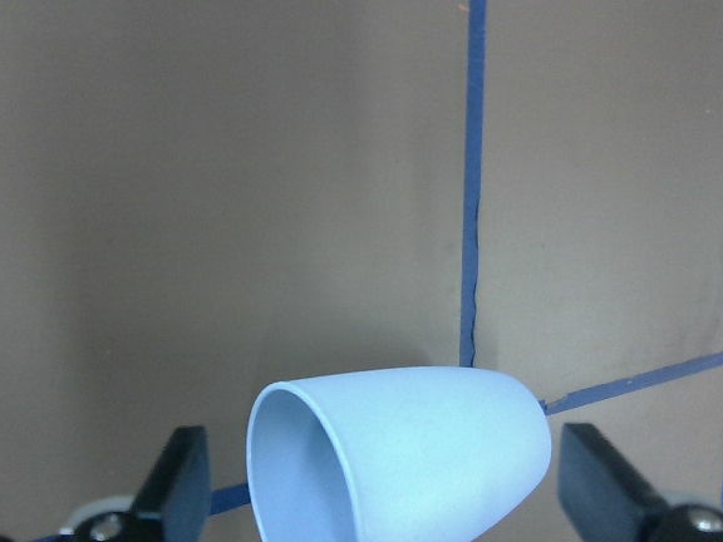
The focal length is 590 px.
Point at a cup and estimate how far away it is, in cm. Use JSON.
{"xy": [382, 469], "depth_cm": 17.7}
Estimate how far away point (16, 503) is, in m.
0.201
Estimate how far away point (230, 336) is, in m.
0.228
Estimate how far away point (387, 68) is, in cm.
24.2
